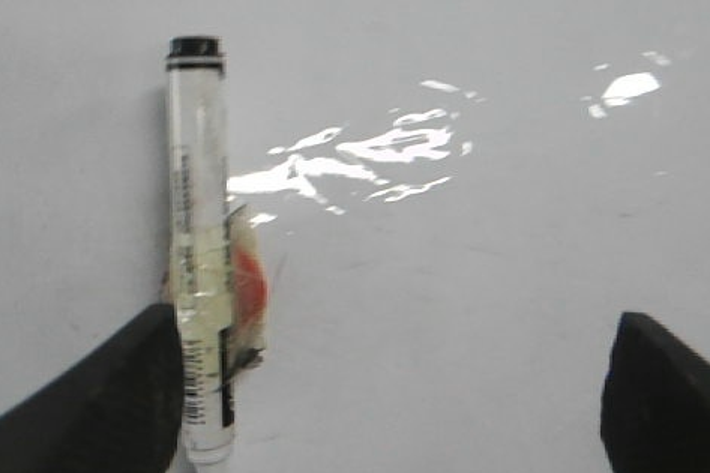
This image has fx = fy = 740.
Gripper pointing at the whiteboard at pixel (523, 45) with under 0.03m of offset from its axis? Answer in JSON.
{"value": false}
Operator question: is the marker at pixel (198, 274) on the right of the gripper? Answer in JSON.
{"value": false}
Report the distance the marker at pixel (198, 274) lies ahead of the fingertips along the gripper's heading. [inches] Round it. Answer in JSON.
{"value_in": 3}
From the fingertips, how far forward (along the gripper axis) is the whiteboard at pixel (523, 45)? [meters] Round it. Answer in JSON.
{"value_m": 0.15}
